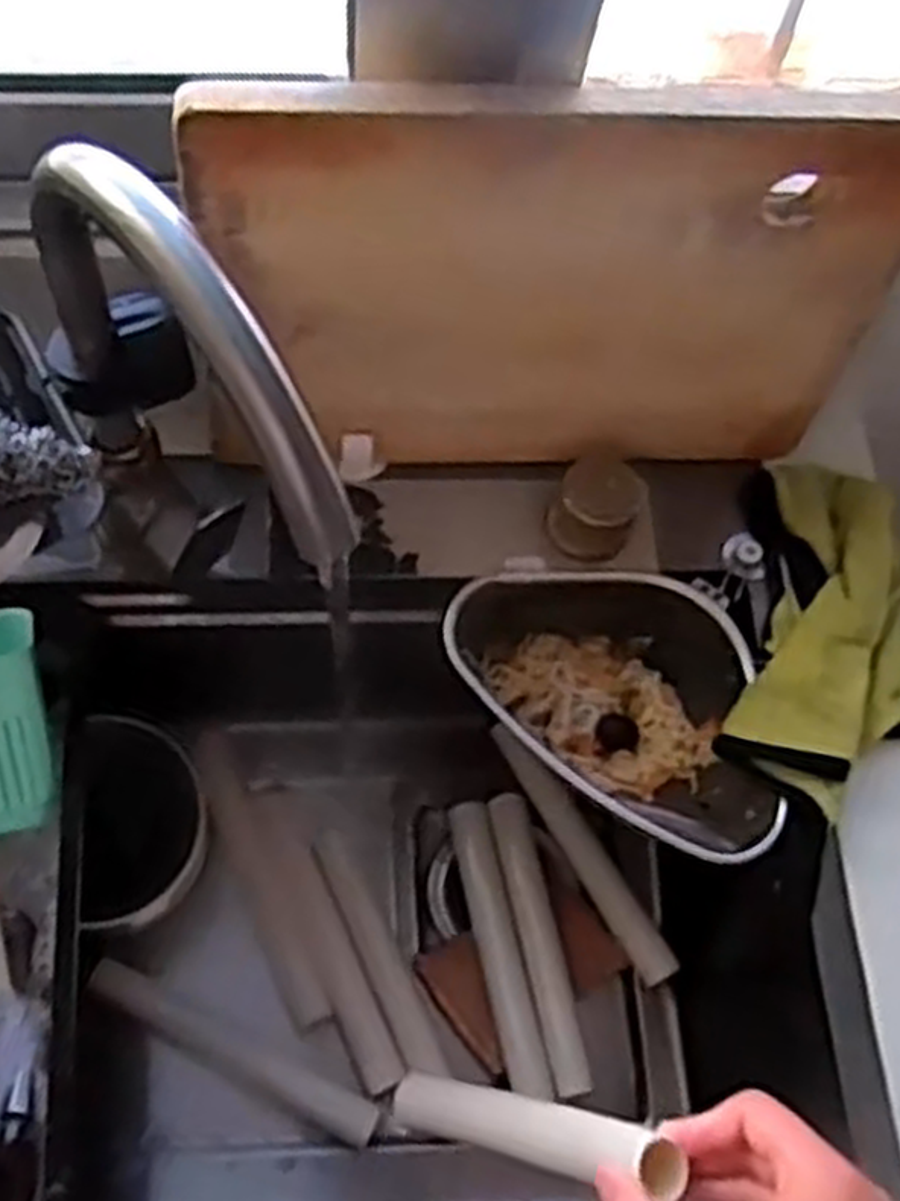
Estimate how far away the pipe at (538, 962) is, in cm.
80.7
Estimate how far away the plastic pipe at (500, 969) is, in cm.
80.9
